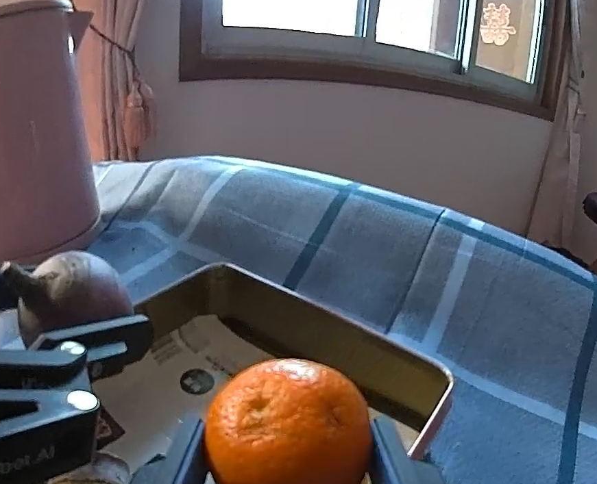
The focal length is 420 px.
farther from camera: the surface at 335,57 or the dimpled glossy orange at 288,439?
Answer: the surface at 335,57
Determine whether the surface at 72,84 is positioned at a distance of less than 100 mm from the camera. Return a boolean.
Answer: false
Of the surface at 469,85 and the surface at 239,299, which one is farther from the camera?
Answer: the surface at 469,85
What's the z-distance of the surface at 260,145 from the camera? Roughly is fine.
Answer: 1215 mm
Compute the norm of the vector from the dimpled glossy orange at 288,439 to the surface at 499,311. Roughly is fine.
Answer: 208 mm
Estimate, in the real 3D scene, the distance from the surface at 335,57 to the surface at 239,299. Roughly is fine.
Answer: 1216 mm
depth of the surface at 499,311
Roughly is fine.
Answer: 249 mm
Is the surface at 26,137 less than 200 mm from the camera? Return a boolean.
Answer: false
